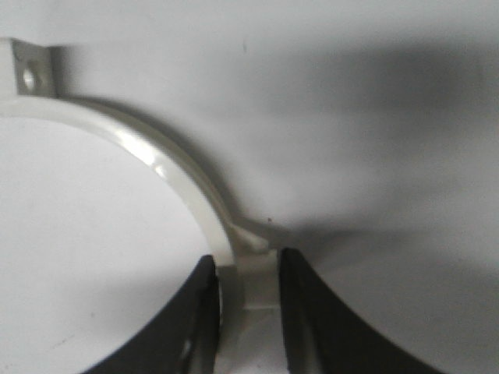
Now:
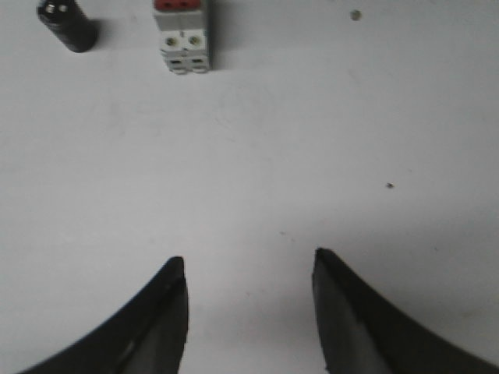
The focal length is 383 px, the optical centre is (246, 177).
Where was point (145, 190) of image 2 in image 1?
out of view
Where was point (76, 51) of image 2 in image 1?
out of view
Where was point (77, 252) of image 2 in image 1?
out of view
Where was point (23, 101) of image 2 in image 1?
out of view
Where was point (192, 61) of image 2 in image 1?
out of view
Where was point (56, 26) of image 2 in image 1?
out of view
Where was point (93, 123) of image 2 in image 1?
out of view
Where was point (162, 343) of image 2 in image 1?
on the gripper
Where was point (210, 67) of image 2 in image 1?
out of view
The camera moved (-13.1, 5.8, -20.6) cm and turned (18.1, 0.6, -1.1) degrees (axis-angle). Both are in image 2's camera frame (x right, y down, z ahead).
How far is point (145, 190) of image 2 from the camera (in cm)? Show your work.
In image 1: out of view, so can't triangulate
Depth by eye ≈ 32.0 cm
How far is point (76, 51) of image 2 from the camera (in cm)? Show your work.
In image 1: out of view, so can't triangulate
Depth by eye ≈ 33.5 cm
